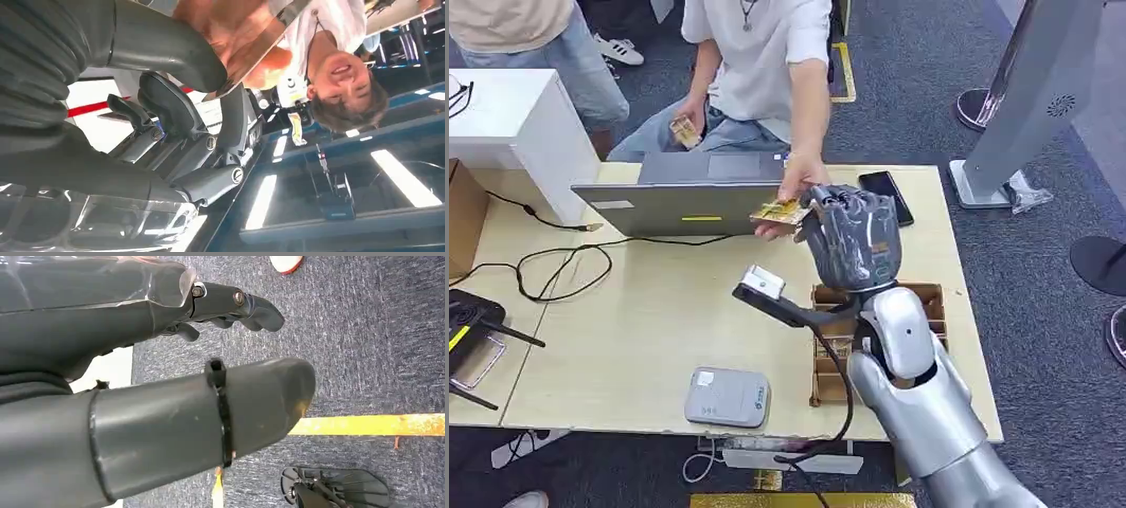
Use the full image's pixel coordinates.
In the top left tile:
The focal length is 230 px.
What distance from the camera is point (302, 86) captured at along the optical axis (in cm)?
193.6

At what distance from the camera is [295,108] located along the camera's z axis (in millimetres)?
2067

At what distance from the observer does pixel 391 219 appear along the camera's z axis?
1.922 meters
